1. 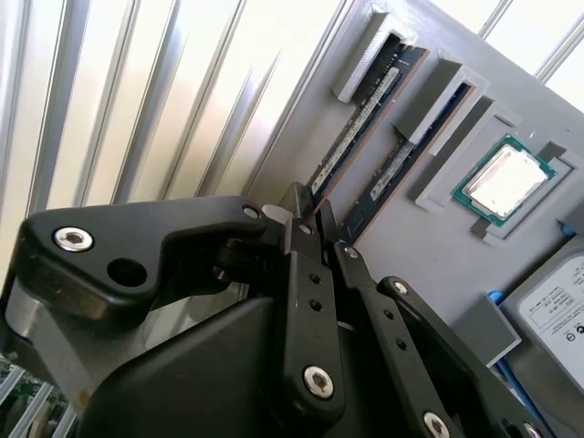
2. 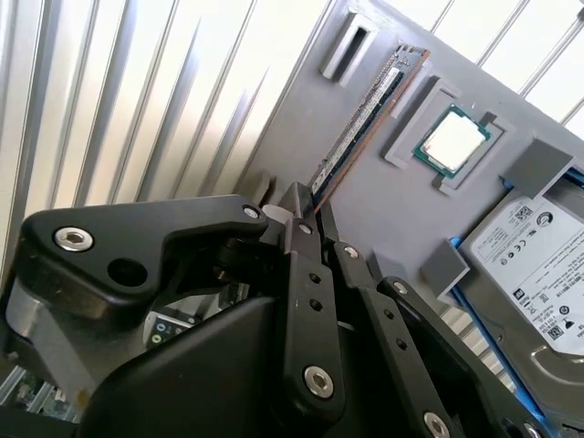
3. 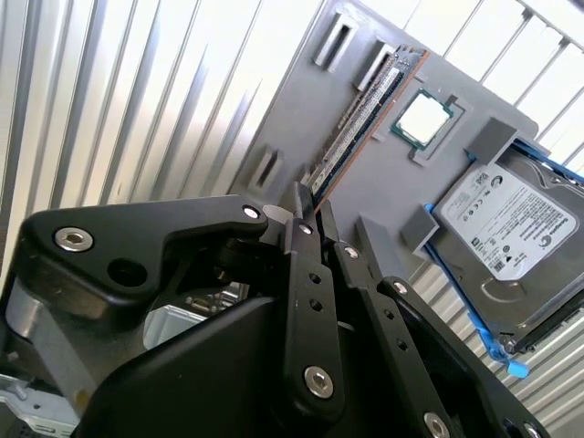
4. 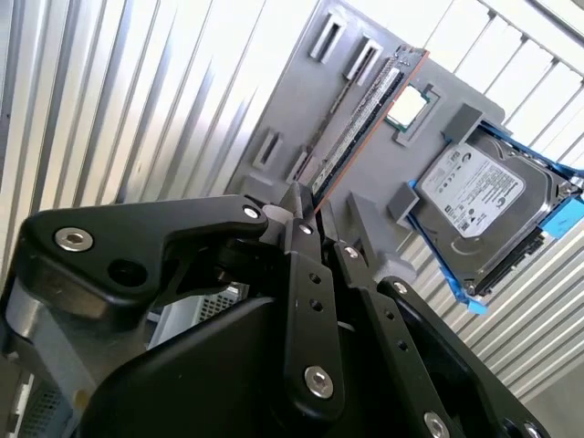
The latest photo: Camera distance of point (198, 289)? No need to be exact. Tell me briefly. Point (198, 289) sits about 0.10 metres away.
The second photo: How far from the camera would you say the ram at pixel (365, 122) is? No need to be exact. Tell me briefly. Approximately 0.14 metres.
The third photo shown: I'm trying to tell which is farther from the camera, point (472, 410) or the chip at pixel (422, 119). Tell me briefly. The chip at pixel (422, 119) is the more distant one.
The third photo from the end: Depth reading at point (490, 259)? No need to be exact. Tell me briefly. About 0.25 metres from the camera.
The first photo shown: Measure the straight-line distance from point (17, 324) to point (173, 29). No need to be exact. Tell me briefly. That's roughly 0.13 metres.
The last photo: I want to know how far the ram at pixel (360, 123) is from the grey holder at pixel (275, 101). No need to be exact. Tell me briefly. approx 0.22 metres
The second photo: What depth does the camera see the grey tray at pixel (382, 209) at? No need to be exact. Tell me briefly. Close to 0.27 metres.
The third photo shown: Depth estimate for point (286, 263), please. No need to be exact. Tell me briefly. Approximately 0.10 metres.
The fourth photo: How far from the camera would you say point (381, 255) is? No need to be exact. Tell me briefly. 0.28 metres, roughly.
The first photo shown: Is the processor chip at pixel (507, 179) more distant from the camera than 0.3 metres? no
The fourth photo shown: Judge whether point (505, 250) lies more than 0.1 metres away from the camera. yes
